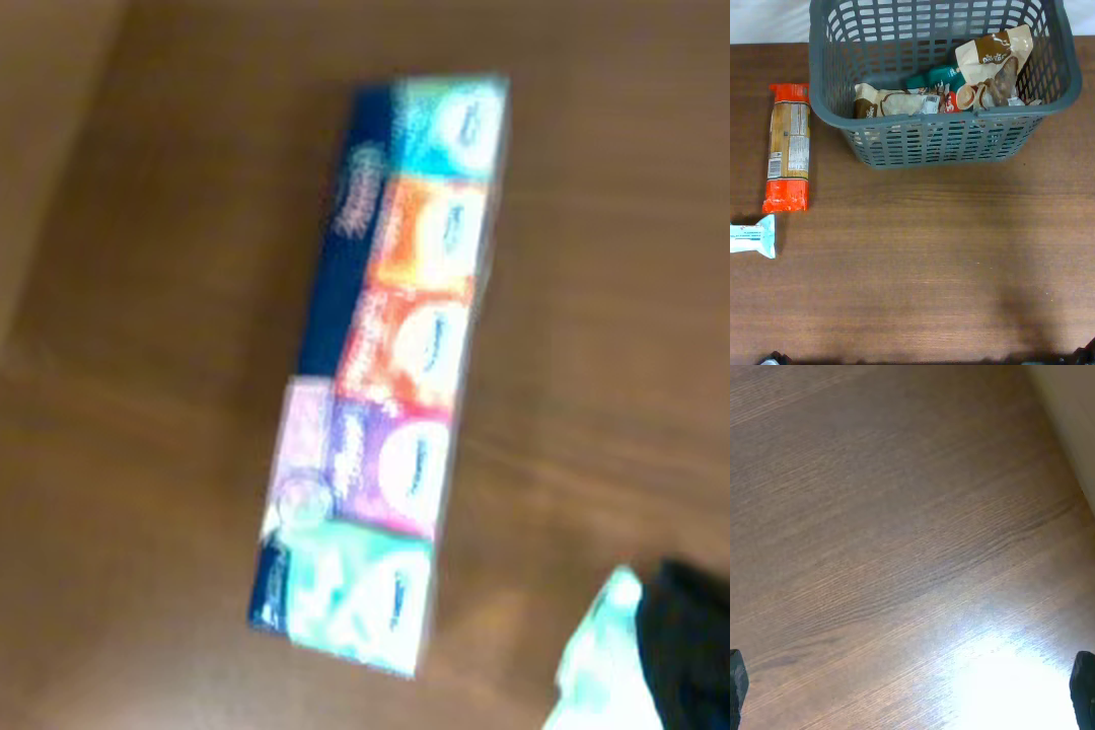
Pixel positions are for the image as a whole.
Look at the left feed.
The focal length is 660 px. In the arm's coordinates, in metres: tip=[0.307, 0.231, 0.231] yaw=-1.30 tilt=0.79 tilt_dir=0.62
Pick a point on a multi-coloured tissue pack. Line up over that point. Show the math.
Multi-coloured tissue pack: at (384, 365)
Where the gripper would land: (480, 567)
Gap right in the image: about -0.032 m
Gap up in the image: about 0.087 m
Image right, in the arm's axes = (cos(yaw), sin(yaw)) = (cos(-1.30), sin(-1.30)) = (0.267, -0.964)
Image up, in the arm's axes = (-sin(yaw), cos(yaw)) = (0.964, 0.267)
Move = gap right * image right + gap up * image up = -0.032 * (0.267, -0.964) + 0.087 * (0.964, 0.267) = (0.075, 0.054) m
Goal = tip + move = (0.307, 0.231) + (0.075, 0.054) = (0.382, 0.285) m
Distance to move = sqrt(0.075^2 + 0.054^2) = 0.092 m
Lined up before moving (within 0.02 m)? 0.092 >= 0.02, so no
